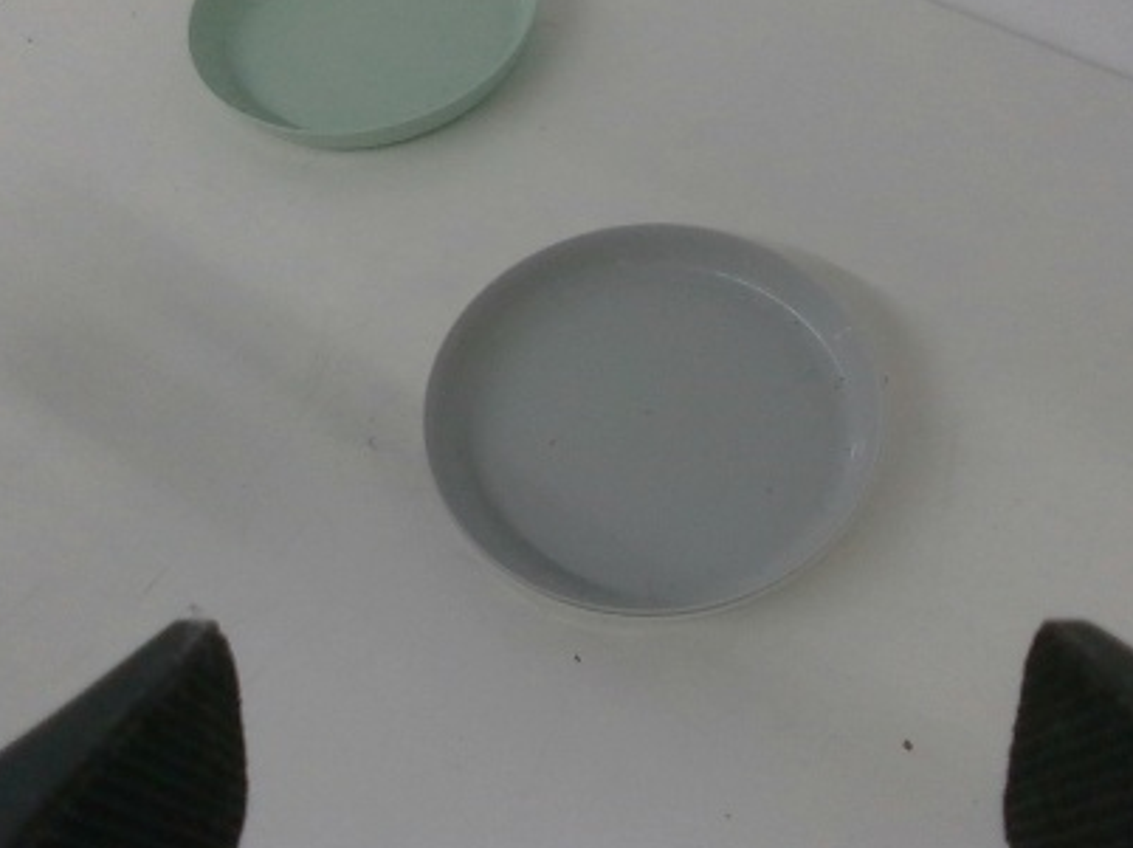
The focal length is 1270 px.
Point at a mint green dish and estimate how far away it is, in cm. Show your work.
Location: (362, 21)
Endpoints: (190, 19), (531, 19)
Apparent size = 531 - 190 = 341 px
Actual size: about 18.4 cm
Distance from the camera = focal length * actual size / apparent size = 1270 * 18.4 / 341 = 68.5 cm
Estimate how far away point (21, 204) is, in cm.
64.2
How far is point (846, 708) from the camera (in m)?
0.457
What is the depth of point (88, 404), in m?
0.568
